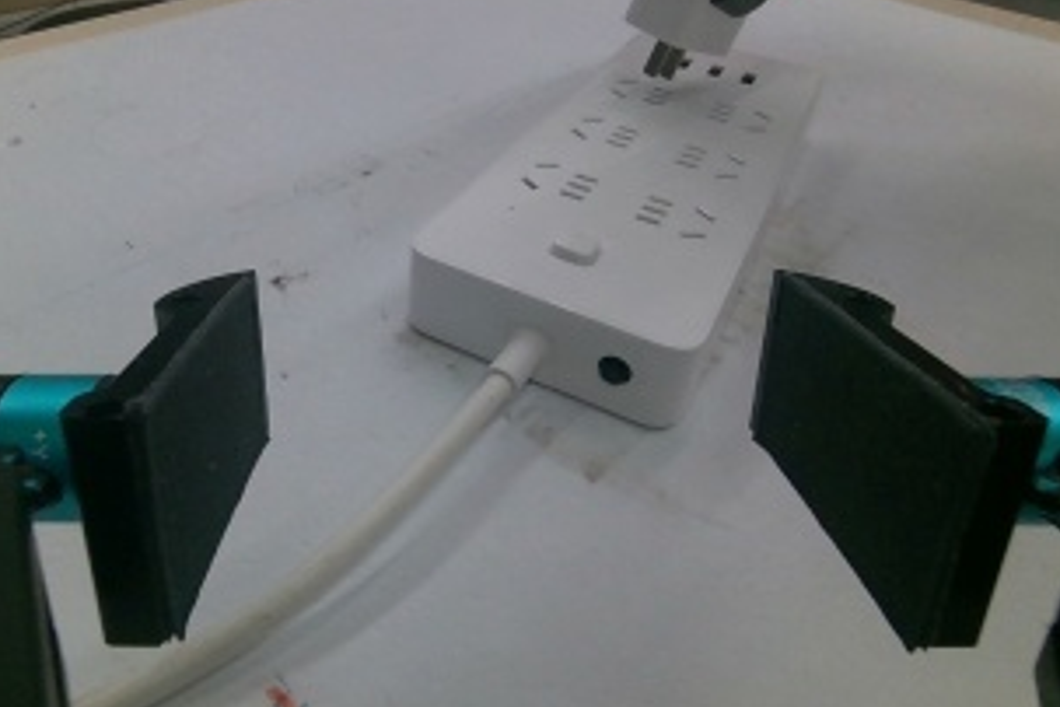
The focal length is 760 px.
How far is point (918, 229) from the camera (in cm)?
29.1
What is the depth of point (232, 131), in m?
0.331
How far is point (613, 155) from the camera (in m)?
0.263
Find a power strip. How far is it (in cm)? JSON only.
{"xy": [589, 246], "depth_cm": 21.5}
